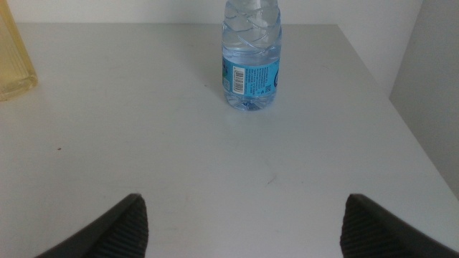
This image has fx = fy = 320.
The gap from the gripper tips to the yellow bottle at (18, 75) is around forty-one centimetres.
